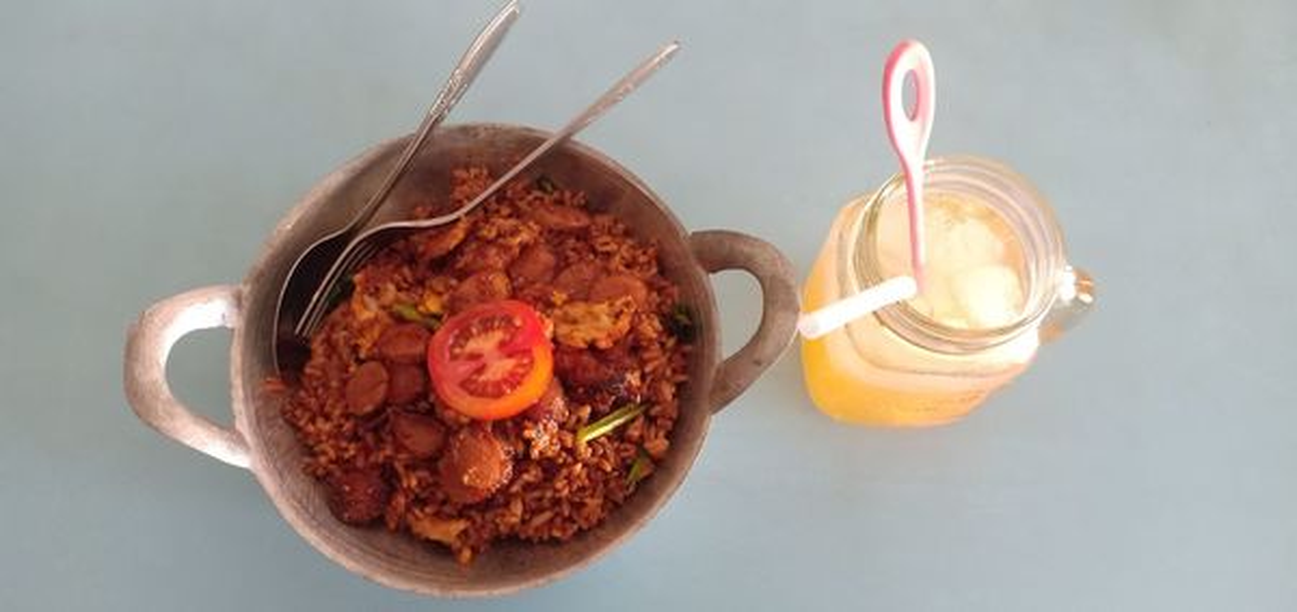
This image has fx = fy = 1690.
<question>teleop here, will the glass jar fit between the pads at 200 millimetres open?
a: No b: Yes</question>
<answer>b</answer>
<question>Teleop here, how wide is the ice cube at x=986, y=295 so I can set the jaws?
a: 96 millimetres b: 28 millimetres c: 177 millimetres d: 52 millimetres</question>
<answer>b</answer>
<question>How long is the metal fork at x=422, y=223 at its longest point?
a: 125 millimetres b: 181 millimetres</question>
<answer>b</answer>
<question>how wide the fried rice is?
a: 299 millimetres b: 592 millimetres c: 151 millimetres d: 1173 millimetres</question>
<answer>c</answer>
